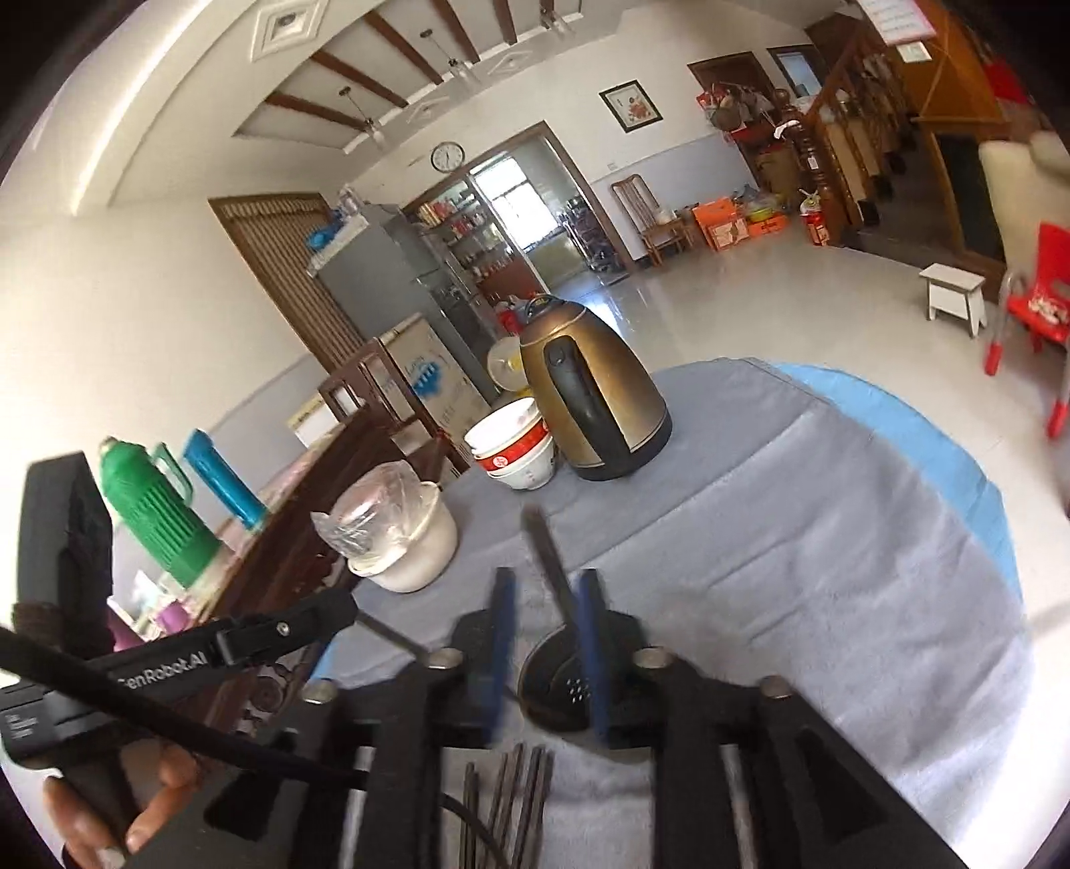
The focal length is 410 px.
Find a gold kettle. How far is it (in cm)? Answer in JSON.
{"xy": [600, 402], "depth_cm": 40.8}
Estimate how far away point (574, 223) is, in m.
3.982
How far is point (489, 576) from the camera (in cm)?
50.5
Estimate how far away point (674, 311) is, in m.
2.599
